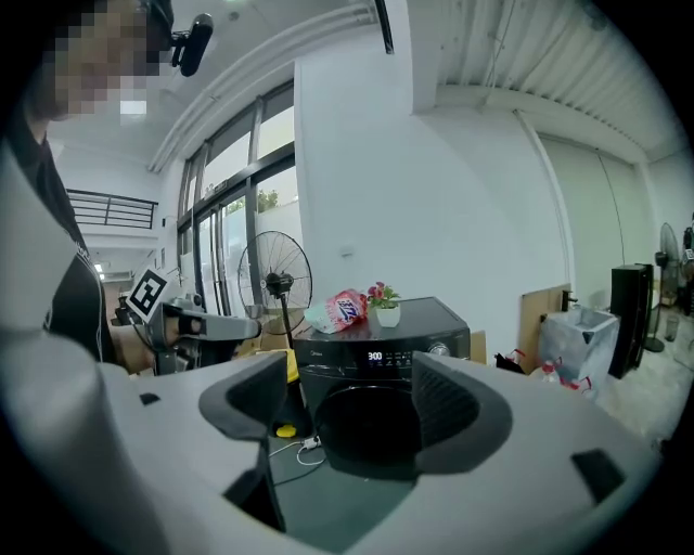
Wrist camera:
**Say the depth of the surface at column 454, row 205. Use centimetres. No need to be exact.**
104 centimetres

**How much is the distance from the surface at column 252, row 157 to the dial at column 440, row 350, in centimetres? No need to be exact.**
293 centimetres

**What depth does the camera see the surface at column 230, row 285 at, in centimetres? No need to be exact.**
213 centimetres

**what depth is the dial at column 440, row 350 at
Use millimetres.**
397 millimetres

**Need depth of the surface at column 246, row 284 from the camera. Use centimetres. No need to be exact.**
201 centimetres

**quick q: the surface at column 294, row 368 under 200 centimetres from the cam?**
yes

